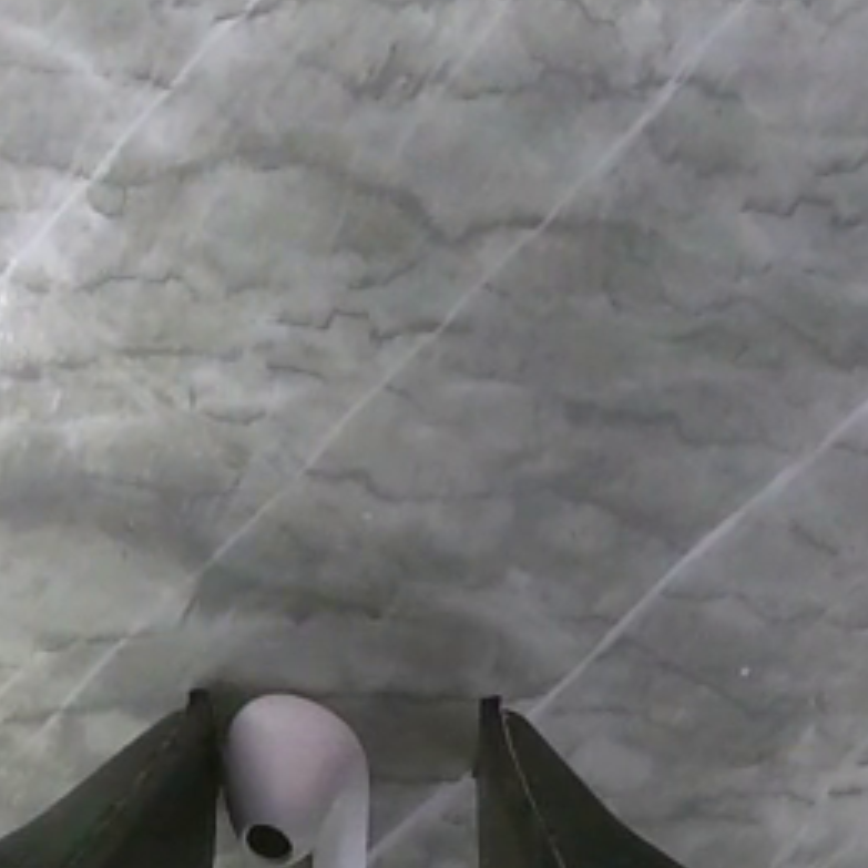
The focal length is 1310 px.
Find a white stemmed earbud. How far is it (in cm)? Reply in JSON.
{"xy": [290, 759], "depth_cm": 15.0}
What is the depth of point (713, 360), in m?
0.136
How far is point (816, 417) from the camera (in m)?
0.140
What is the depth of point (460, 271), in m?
0.131
